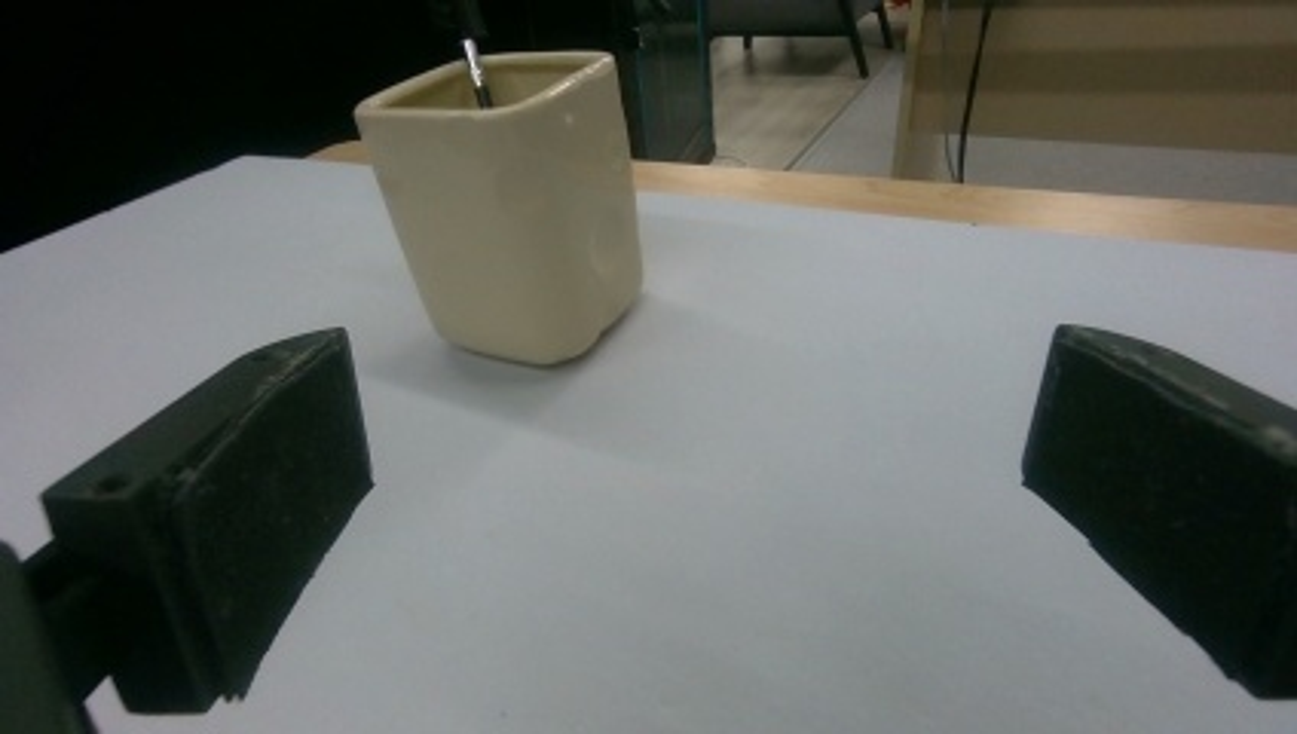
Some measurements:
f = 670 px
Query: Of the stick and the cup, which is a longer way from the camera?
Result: stick
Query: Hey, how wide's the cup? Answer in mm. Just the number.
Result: 96
